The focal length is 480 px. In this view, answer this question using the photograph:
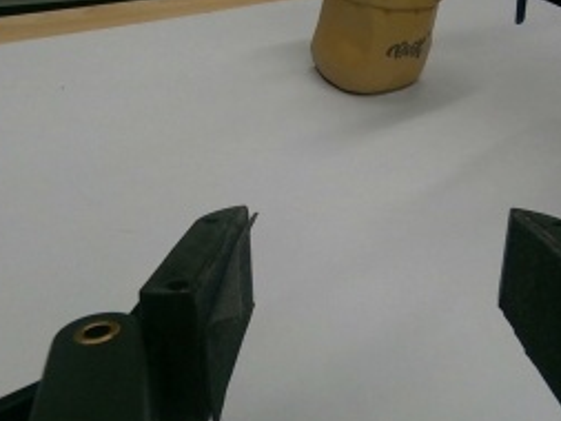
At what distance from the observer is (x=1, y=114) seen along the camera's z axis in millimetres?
287

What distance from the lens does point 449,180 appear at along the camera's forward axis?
10.59 inches

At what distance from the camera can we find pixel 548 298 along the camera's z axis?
3.10 inches

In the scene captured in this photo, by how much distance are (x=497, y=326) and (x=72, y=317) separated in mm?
170

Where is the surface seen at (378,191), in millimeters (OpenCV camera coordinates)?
(53, -10, 258)

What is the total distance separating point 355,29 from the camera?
309 millimetres

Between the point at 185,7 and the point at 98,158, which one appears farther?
the point at 185,7

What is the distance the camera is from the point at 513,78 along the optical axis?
380 millimetres

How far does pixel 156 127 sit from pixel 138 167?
39 mm

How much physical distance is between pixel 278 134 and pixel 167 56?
4.78 inches

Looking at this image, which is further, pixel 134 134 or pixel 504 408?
pixel 134 134

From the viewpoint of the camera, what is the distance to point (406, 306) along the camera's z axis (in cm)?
19.9

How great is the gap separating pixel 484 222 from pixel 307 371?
130 millimetres

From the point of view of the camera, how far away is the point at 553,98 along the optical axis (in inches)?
14.11

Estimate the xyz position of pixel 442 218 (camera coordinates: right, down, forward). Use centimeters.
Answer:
(8.5, 0.4, 24.4)

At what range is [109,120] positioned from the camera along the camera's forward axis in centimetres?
29.0

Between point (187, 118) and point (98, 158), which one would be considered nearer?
point (98, 158)

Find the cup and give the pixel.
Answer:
[375, 23]
